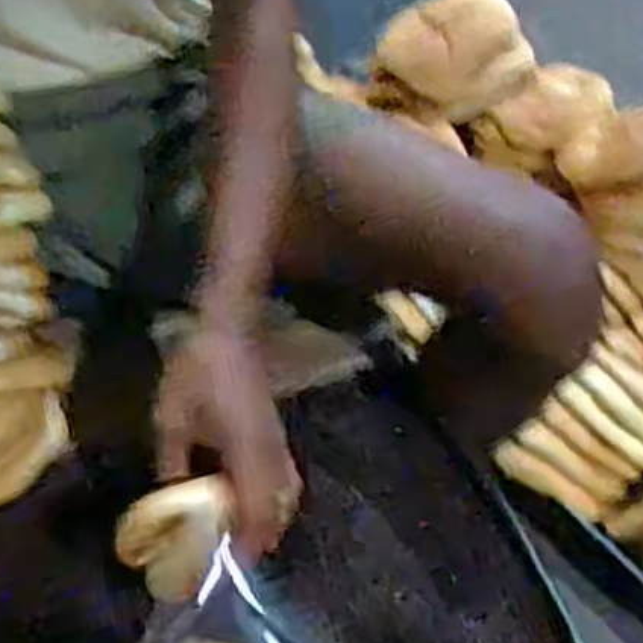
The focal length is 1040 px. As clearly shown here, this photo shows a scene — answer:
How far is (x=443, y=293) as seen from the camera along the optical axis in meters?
0.82

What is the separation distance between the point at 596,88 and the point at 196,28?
632mm

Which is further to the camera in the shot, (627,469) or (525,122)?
(525,122)

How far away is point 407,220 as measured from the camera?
818 millimetres

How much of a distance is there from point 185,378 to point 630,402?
558 millimetres

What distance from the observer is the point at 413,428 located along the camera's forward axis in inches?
33.32

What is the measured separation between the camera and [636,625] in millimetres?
965

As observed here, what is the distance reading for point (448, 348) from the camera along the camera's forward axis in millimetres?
831

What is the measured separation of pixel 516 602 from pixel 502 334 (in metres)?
0.21

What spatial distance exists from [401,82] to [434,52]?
0.190ft

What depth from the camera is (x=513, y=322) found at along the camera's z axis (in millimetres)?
813

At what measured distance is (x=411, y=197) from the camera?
0.81 metres

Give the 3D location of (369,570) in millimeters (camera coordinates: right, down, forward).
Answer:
(33, 172, 732)

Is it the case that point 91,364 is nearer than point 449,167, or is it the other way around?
point 449,167

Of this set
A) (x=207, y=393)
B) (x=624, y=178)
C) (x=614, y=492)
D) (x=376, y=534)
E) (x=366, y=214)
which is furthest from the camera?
(x=624, y=178)

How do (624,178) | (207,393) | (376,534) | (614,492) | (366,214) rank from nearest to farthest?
1. (207,393)
2. (376,534)
3. (366,214)
4. (614,492)
5. (624,178)

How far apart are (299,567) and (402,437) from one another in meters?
0.17

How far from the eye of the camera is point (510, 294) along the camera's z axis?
0.81 m

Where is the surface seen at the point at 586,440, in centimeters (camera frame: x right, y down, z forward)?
(26.2, 11.8, 103.2)

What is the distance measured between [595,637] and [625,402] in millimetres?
228

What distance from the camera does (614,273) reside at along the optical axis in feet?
3.85

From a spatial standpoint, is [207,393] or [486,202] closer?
[207,393]

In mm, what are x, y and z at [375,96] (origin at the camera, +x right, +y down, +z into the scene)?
(68, -284, 1297)
